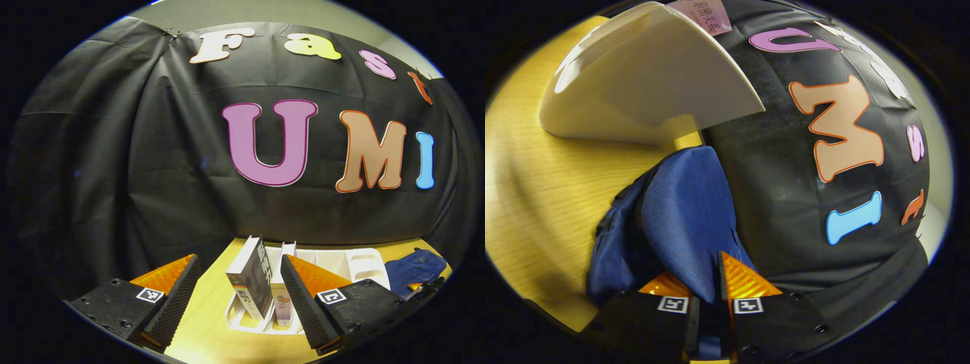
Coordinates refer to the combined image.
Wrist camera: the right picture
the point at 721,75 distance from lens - 9.5 cm.
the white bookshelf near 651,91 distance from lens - 9.0 cm.
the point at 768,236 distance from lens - 57.7 cm.
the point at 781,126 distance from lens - 48.3 cm.
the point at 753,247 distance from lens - 60.5 cm.
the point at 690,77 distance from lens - 8.8 cm.
